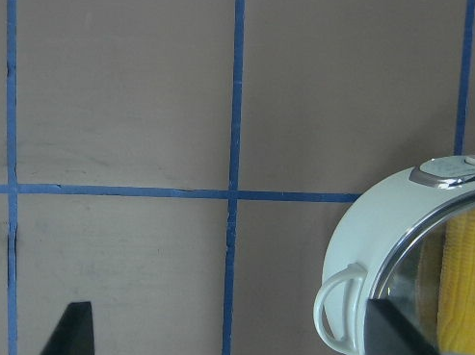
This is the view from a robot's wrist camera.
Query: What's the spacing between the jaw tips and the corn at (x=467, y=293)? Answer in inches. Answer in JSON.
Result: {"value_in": 13.5}
